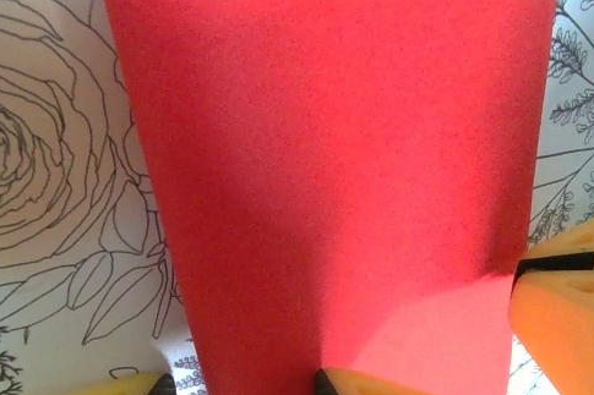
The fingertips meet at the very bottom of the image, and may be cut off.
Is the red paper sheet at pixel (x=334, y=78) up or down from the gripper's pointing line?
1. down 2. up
2. up
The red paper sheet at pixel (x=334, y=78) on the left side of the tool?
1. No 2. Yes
1. No
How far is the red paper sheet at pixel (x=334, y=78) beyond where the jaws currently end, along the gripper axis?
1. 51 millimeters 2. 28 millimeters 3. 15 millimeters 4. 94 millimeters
3. 15 millimeters
